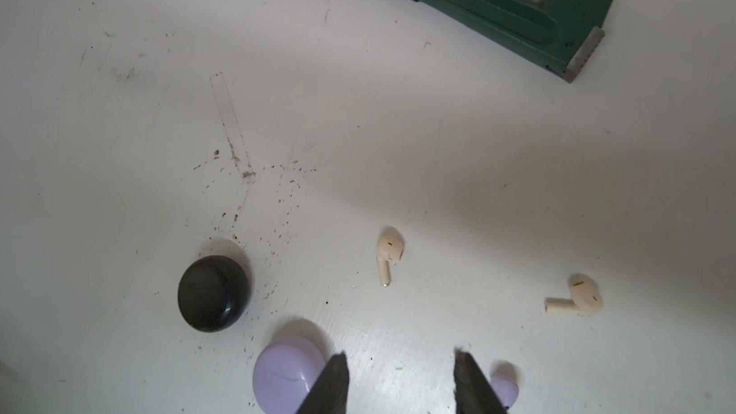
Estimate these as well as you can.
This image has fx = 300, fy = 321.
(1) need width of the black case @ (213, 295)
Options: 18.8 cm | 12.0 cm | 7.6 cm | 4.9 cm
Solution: 4.9 cm
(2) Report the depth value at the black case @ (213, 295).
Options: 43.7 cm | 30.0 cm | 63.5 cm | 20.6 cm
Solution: 20.6 cm
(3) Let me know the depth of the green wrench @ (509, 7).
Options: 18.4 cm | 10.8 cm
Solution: 18.4 cm
